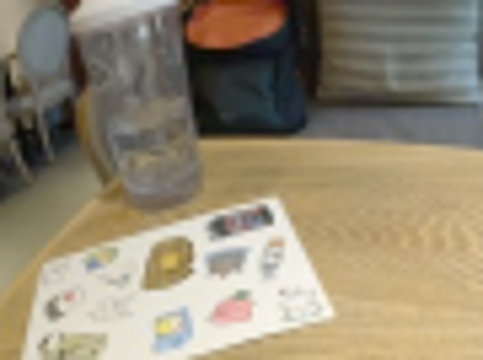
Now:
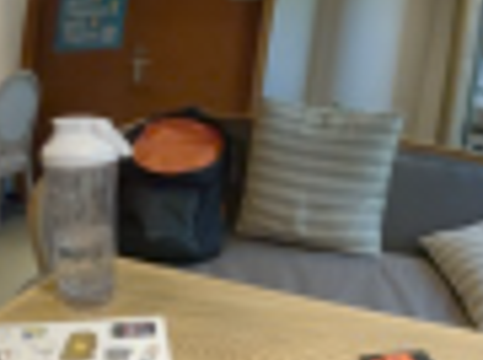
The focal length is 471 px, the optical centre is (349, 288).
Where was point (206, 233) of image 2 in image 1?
[288, 104]
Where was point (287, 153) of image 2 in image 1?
[362, 5]
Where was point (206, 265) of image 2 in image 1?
[302, 134]
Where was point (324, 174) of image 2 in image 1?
[409, 22]
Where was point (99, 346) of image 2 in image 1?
[197, 255]
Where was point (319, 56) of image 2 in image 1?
out of view
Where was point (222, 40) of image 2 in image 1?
out of view
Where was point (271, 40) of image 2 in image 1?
out of view
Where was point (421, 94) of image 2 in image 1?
out of view
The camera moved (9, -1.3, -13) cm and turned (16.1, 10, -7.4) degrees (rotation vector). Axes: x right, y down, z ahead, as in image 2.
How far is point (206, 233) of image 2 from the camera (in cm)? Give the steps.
Same point in image 1: (288, 104)
Lens distortion: too large to triangulate
Estimated depth ≈ 123.0 cm
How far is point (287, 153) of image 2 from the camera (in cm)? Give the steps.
Same point in image 1: (362, 5)
Lens distortion: too large to triangulate
Estimated depth ≈ 132.5 cm
